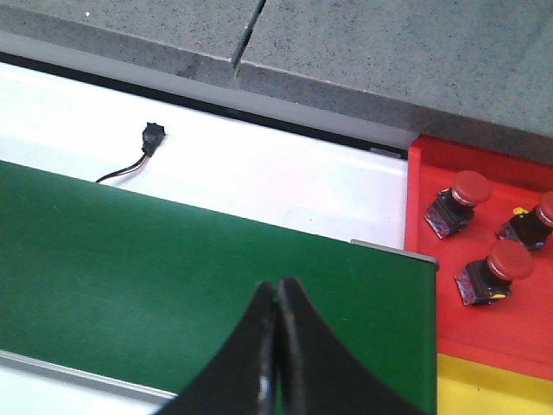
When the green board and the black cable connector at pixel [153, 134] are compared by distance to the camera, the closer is the green board.
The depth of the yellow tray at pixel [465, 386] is 0.38 m.
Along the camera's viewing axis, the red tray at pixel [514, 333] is 0.41 m out.
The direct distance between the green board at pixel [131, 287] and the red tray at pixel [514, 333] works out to 0.35 m.
